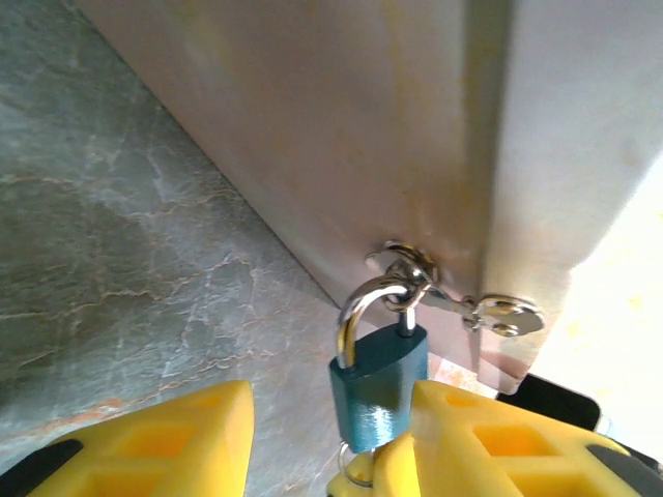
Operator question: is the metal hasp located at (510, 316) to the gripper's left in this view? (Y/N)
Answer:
N
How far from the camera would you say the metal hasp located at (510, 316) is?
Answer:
75 millimetres
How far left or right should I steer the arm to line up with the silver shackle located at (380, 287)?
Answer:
9 millimetres right
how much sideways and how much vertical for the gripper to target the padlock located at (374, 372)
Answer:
9 millimetres right; 12 millimetres up
